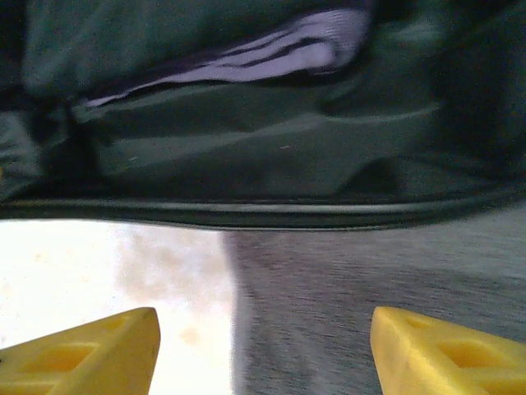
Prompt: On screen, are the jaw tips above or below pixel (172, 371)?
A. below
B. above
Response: B

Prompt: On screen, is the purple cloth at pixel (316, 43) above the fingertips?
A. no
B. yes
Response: B

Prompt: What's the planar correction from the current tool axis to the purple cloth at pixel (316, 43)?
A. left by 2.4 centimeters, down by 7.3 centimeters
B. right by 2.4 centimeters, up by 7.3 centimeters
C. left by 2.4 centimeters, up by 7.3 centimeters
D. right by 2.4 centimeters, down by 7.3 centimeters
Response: B

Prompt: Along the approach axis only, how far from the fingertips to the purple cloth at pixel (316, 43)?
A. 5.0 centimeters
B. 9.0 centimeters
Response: B

